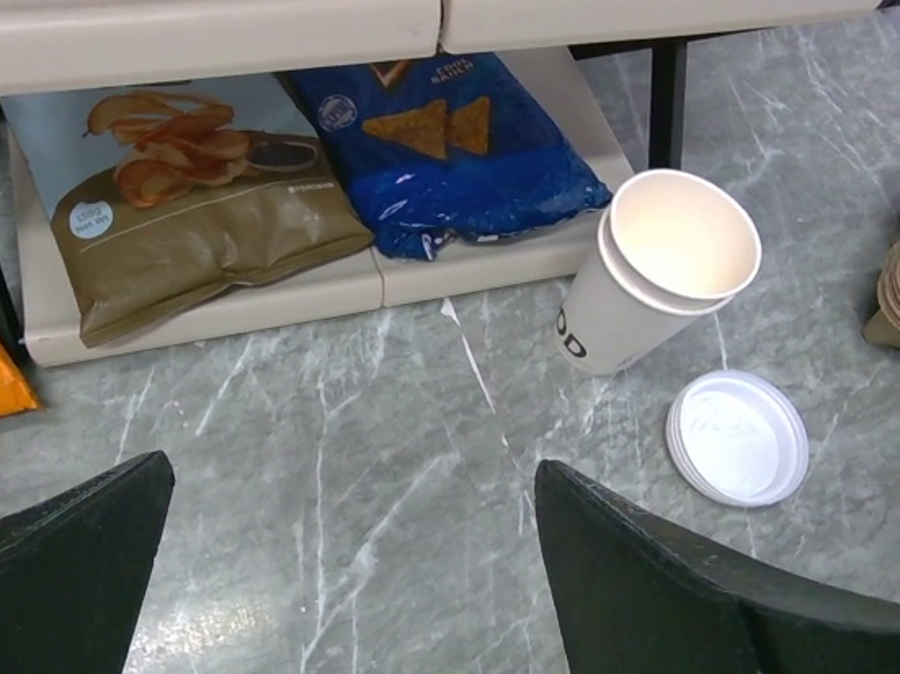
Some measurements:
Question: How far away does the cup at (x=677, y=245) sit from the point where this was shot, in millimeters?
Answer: 379

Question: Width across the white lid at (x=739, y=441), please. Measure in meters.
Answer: 0.097

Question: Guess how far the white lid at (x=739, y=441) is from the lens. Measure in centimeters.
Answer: 43.1

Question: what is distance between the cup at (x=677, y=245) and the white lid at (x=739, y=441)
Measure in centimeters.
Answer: 14.8

